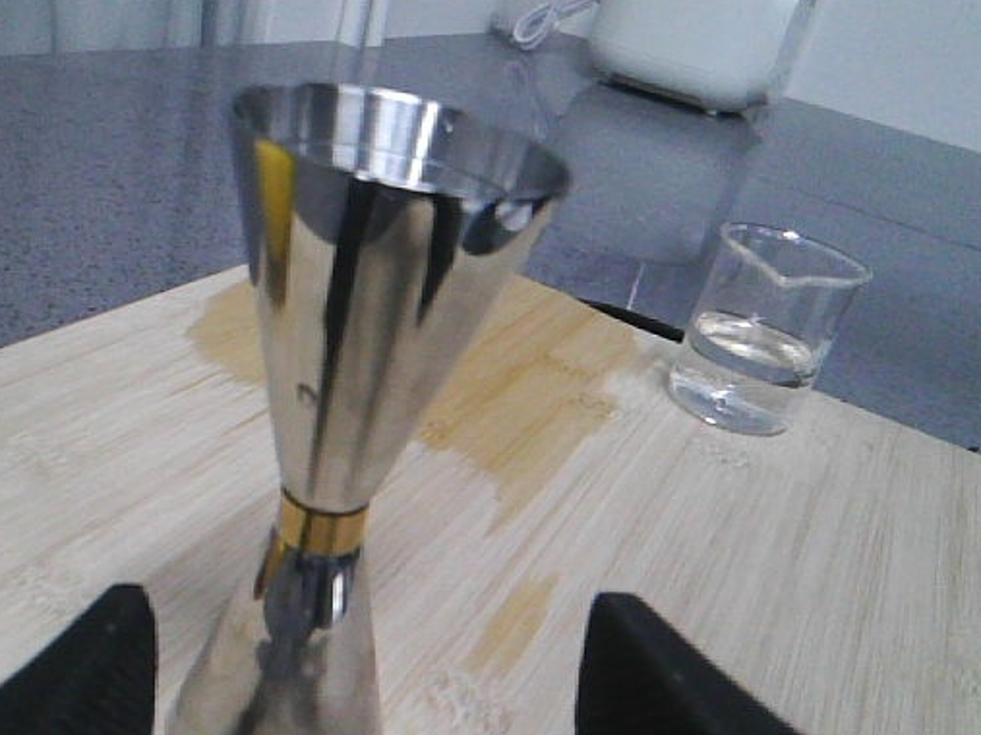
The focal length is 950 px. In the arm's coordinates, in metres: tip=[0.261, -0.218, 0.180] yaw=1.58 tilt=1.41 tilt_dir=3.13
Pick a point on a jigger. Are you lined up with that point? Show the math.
Jigger: pixel (395, 209)
Going straight down, the gripper lands: below the image
Error right in the image ~ -0.006 m
Error up in the image ~ 0.023 m
Image right, in the arm's axes = (cos(yaw), sin(yaw)) = (cos(1.58), sin(1.58)) = (-0.009, 1.000)
Image up, in the arm's axes = (-sin(yaw), cos(yaw)) = (-1.000, -0.009)
Move = error right * image right + error up * image up = -0.006 * (-0.009, 1.000) + 0.023 * (-1.000, -0.009) = (-0.023, -0.006) m
Goal = tip + move = (0.261, -0.218) + (-0.023, -0.006) = (0.238, -0.224) m
Length of the move = sqrt((-0.023)**2 + (-0.006)**2) = 0.024 m
Lined up (within 0.02 m)? 0.024 >= 0.02, so no
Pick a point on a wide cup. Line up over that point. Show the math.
Wide cup: pixel (782, 287)
Going straight down, the gripper lands: below the image
Error right in the image ~ 0.137 m
Error up in the image ~ 0.196 m
Image right, in the arm's axes = (cos(yaw), sin(yaw)) = (cos(1.58), sin(1.58)) = (-0.009, 1.000)
Image up, in the arm's axes = (-sin(yaw), cos(yaw)) = (-1.000, -0.009)
Move = error right * image right + error up * image up = 0.137 * (-0.009, 1.000) + 0.196 * (-1.000, -0.009) = (-0.197, 0.135) m
Goal = tip + move = (0.261, -0.218) + (-0.197, 0.135) = (0.064, -0.083) m
Length of the move = sqrt((-0.197)**2 + 0.135**2) = 0.239 m
Already lined up (within 0.02 m)? 0.239 >= 0.02, so no
